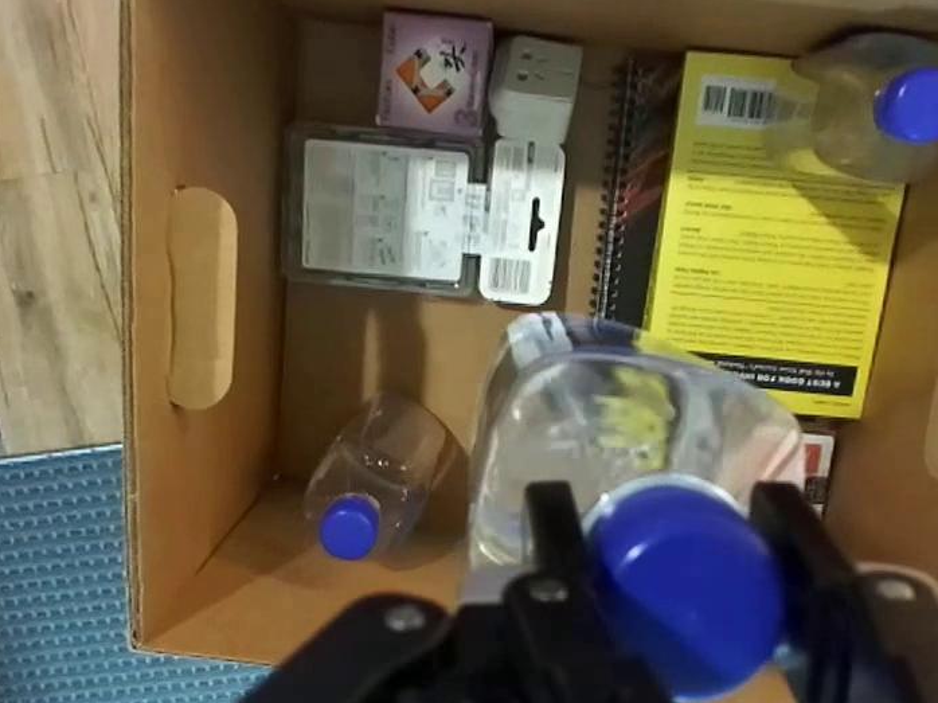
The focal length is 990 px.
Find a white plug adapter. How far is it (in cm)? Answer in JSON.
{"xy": [536, 66], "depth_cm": 57.3}
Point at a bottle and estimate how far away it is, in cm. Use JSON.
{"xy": [387, 456], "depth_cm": 56.5}
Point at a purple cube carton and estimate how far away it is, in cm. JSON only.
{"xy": [436, 57], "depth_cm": 55.6}
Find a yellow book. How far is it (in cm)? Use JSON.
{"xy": [776, 227], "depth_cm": 59.5}
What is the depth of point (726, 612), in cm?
14.3
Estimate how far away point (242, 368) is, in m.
0.581
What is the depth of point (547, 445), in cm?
19.6
